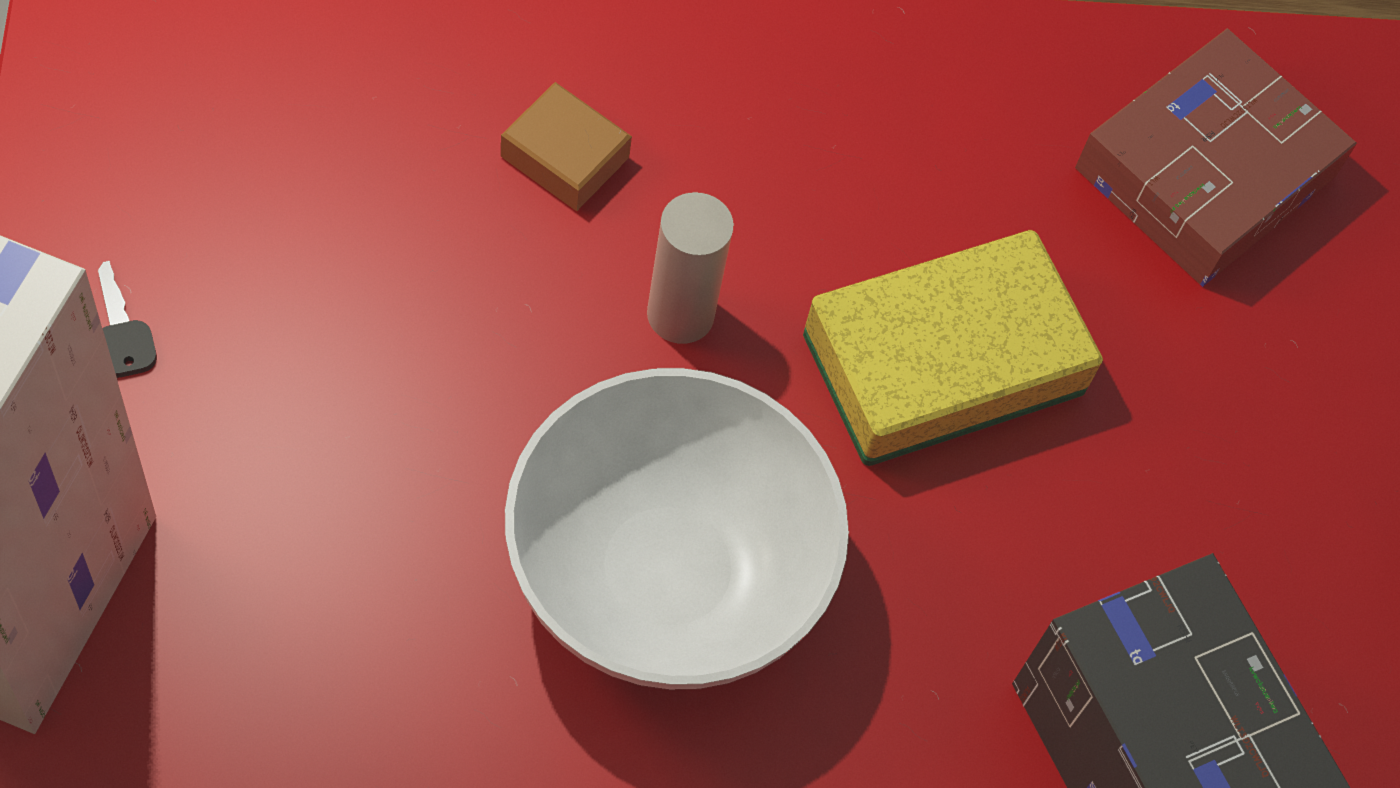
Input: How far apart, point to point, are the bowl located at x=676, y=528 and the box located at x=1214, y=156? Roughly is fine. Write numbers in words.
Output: twenty-seven centimetres
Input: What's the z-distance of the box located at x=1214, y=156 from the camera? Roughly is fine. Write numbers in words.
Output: ninety-two centimetres
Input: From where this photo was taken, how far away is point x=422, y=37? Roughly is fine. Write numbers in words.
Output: ninety-five centimetres
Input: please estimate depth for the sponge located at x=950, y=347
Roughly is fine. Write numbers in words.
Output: eighty-seven centimetres
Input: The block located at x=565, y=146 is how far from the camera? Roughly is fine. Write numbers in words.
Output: ninety-one centimetres
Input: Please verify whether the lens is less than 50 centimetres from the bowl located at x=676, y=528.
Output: no
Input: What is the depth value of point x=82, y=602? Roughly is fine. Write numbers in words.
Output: seventy-nine centimetres
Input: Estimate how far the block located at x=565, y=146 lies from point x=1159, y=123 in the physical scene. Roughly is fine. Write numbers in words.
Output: twenty-four centimetres
